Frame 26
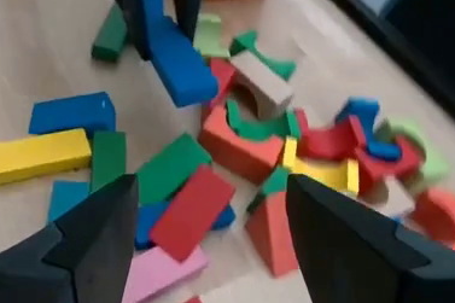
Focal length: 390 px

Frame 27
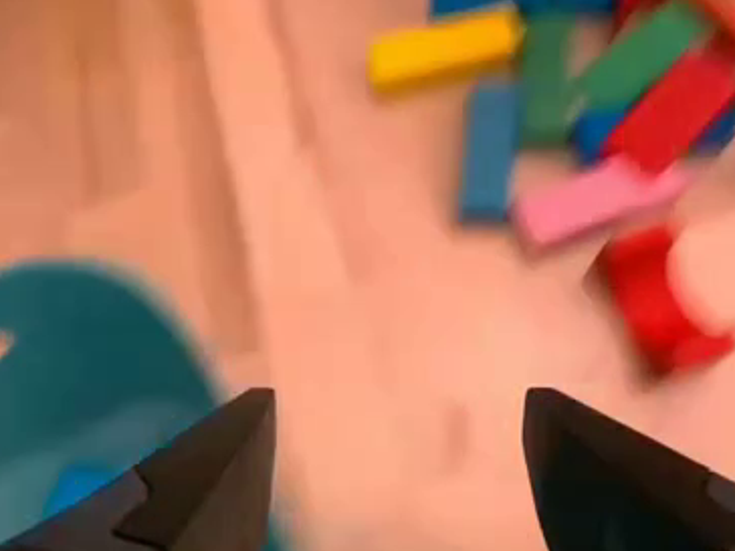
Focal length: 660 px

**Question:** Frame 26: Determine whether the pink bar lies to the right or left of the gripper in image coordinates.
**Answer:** left

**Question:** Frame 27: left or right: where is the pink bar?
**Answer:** right

